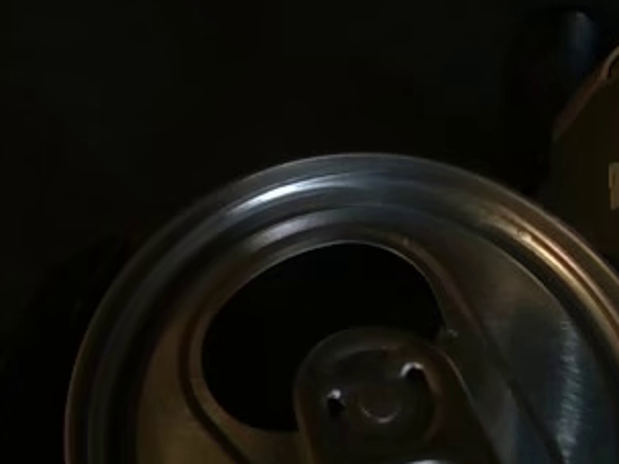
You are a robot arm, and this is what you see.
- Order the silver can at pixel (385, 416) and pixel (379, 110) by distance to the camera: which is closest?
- Should be the silver can at pixel (385, 416).
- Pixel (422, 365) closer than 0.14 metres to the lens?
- Yes
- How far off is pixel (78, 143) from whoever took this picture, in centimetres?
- Its depth is about 63.6 centimetres.
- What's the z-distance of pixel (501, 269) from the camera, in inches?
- Pixel (501, 269) sits about 3.0 inches away.
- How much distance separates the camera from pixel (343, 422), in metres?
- Depth: 0.069 metres.
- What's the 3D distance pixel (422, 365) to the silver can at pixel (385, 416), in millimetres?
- ~6 millimetres
